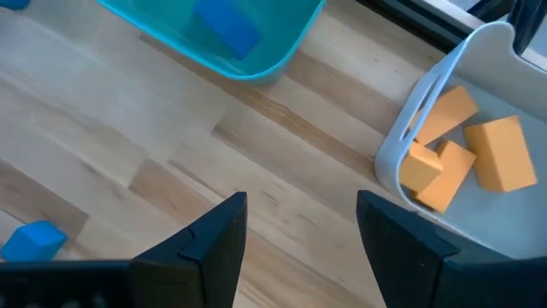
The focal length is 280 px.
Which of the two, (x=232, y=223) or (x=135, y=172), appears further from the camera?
(x=135, y=172)

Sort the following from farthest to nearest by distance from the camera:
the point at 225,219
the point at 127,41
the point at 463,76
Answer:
the point at 127,41, the point at 463,76, the point at 225,219

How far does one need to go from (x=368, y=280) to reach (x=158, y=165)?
24.0 cm

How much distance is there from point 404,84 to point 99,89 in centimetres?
30.7

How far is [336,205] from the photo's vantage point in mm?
275

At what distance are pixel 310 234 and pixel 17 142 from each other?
12.41 inches

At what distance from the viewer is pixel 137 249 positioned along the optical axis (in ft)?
0.920

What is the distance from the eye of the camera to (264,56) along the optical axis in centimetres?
27.1

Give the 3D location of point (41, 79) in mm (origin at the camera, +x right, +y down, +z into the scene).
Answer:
(-244, -77, 282)

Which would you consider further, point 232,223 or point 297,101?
point 297,101

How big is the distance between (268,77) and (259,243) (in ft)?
0.543

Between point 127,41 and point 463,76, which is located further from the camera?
point 127,41

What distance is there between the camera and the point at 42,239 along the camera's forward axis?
0.846 feet

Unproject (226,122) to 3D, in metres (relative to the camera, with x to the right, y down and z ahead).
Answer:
(-0.052, -0.033, 0.278)

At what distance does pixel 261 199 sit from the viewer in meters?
0.277

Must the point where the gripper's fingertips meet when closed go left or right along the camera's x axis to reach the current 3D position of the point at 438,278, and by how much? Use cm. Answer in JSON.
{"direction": "right", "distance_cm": 2.4}

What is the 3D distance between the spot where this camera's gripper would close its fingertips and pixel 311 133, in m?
0.173

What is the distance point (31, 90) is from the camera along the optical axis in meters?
0.282

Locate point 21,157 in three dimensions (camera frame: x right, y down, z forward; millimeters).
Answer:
(-265, 3, 283)

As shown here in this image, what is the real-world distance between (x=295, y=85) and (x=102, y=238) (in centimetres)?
25.0

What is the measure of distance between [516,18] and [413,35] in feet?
0.264

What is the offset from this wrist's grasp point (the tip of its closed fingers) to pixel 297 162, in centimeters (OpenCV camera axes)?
(0.8, -1.1, 16.7)

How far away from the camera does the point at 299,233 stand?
276mm

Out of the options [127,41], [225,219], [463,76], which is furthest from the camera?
[127,41]

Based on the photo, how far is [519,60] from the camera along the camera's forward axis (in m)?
0.207

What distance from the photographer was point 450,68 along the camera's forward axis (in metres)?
0.185

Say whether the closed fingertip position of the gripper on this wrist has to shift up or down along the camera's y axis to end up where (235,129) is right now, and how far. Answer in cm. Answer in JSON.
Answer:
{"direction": "up", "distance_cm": 4.4}
